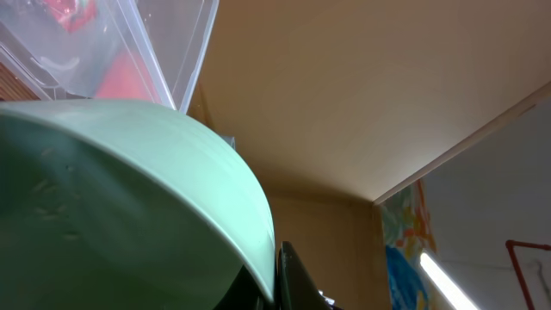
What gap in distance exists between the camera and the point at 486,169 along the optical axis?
179.0cm

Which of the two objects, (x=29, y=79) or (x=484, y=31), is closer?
(x=29, y=79)

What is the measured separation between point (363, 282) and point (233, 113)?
88.4 centimetres

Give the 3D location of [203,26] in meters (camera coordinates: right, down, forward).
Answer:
(-0.074, -0.133, 0.285)

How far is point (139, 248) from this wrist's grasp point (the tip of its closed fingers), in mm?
75

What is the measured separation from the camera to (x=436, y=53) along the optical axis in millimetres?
556

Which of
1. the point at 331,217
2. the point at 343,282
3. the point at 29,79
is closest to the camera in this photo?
the point at 29,79

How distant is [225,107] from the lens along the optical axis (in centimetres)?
77.8

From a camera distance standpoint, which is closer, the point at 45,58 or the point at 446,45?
the point at 45,58

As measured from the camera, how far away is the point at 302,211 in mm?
1242

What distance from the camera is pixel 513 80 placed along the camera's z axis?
1.970 feet

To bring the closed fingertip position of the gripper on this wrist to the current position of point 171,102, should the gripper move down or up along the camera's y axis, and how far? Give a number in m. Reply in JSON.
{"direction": "up", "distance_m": 0.075}

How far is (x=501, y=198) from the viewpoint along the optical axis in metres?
1.718

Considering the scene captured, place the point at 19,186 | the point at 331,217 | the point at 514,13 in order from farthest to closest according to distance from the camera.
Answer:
the point at 331,217
the point at 514,13
the point at 19,186

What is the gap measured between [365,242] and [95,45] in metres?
1.214

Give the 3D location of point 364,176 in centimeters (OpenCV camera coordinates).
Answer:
(34.6, 8.1, 109.2)

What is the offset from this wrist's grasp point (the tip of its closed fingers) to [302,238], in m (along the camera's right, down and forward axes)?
(0.113, 0.318, 1.092)

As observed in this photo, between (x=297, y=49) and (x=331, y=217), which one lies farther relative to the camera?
(x=331, y=217)

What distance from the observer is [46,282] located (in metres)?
0.113

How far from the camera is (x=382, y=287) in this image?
1163 millimetres

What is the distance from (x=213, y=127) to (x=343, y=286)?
0.816 meters

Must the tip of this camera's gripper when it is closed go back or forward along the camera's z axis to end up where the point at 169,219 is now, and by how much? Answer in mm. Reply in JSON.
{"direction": "forward", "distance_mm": 33}

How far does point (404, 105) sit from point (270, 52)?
366 mm

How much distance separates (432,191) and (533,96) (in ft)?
5.278

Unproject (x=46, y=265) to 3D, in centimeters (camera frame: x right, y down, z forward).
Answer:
(-9.5, 4.5, 11.4)

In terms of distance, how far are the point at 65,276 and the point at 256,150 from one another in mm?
868

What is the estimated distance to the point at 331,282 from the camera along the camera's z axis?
44.58 inches
